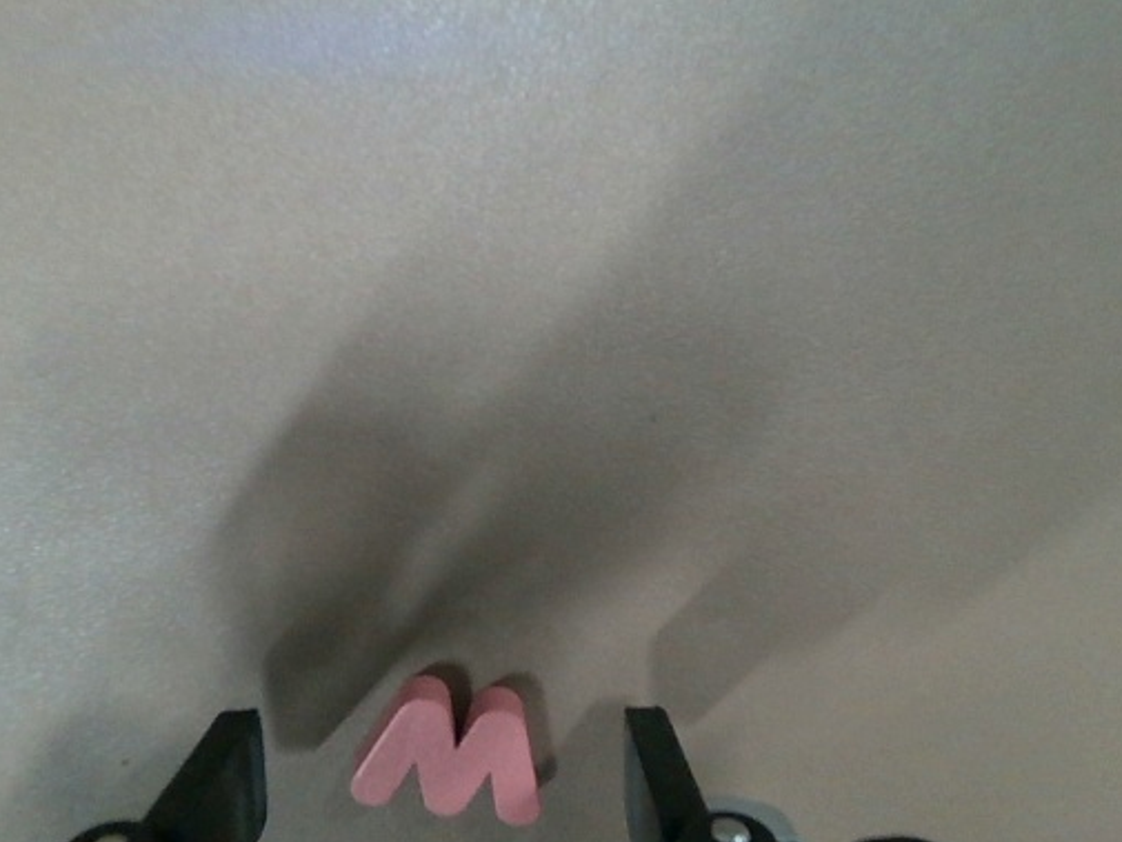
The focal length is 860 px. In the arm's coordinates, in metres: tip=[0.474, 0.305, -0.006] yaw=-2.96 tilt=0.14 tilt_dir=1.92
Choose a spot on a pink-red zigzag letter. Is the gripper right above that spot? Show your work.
Pink-red zigzag letter: at (414, 734)
Spot straight below the gripper: (443, 738)
Gap right in the picture ≈ -0.005 m
Gap up in the picture ≈ 0.005 m
Picture right, in the arm's axes = (cos(yaw), sin(yaw)) = (cos(-2.96), sin(-2.96)) = (-0.984, -0.181)
Picture up, in the arm's axes = (-sin(yaw), cos(yaw)) = (0.181, -0.984)
Move = gap right * picture right + gap up * picture up = -0.005 * (-0.984, -0.181) + 0.005 * (0.181, -0.984) = (0.006, -0.004) m
New position = tip + move = (0.474, 0.305) + (0.006, -0.004) = (0.480, 0.301) m
Length of the move = sqrt(0.006^2 + (-0.004)^2) = 0.007 m
Lined up (within 0.02 m)? 0.007 < 0.02, so yes
